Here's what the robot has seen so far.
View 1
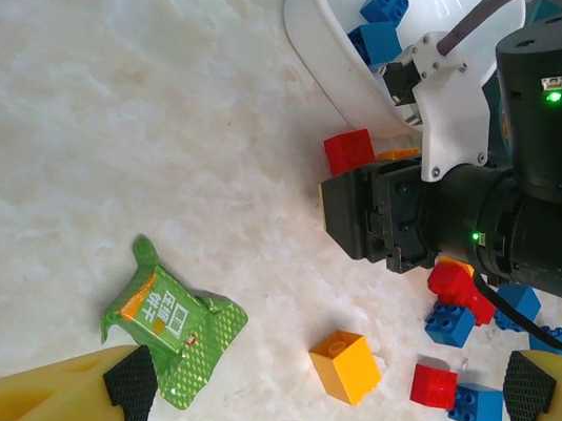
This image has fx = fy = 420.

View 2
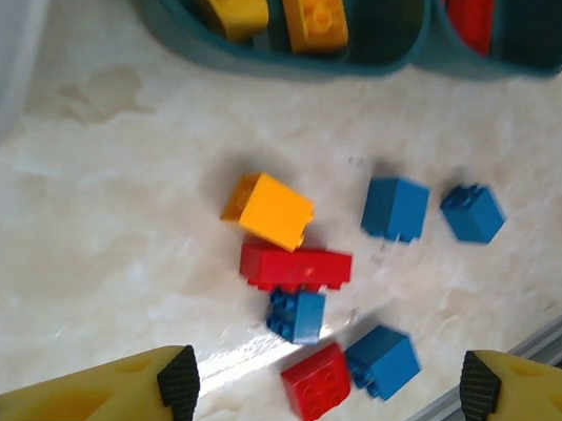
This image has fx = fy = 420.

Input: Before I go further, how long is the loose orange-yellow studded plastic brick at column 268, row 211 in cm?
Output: roughly 4.8cm
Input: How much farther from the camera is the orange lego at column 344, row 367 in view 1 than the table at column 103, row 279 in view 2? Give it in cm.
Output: 7.0cm
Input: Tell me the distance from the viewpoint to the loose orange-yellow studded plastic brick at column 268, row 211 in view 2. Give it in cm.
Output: roughly 23.3cm
